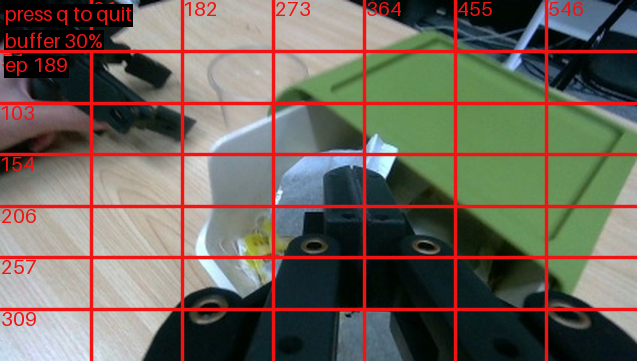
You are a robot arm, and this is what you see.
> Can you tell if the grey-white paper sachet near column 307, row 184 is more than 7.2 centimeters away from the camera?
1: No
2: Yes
2
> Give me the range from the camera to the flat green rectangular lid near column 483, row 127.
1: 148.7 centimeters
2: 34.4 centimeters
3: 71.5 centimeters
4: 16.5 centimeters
4
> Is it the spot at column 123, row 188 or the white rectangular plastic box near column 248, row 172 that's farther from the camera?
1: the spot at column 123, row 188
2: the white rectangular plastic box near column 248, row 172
1
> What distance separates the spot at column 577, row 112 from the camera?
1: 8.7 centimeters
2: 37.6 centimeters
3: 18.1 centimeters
3
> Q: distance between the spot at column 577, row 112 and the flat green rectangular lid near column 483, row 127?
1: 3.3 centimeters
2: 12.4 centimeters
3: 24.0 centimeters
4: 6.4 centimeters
4
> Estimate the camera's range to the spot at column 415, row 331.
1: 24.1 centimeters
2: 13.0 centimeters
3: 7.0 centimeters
3
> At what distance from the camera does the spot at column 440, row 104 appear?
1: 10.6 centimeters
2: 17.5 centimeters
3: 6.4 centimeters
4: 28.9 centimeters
2
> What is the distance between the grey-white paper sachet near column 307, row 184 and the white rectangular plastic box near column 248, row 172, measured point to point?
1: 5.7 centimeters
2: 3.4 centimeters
2
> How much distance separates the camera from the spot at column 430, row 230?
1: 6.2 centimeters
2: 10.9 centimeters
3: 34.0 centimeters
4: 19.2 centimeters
4
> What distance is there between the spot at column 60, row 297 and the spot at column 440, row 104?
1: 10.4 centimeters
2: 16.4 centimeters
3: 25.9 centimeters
3
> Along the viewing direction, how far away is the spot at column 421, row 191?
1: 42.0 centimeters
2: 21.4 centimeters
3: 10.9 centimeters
2
